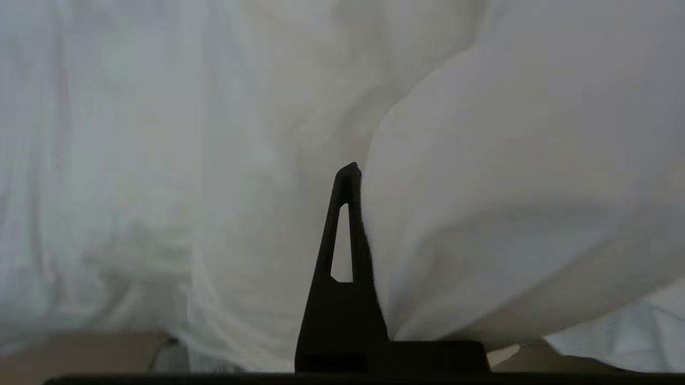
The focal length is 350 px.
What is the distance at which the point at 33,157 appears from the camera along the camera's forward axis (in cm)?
31.5

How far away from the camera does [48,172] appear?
0.32 m

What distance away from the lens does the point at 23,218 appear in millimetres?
333

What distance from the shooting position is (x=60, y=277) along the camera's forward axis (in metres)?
0.35

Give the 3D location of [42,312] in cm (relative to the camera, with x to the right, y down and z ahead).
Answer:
(-33.0, 13.0, 37.2)

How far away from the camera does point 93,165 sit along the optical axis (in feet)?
1.05

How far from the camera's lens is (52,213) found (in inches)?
13.07

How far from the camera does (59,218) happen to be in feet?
1.09

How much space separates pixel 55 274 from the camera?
350mm

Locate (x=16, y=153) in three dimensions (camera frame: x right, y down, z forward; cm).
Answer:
(-30.5, -3.7, 31.8)

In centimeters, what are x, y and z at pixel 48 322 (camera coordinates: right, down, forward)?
(-33.0, 14.5, 38.0)

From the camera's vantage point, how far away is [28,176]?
32.4cm
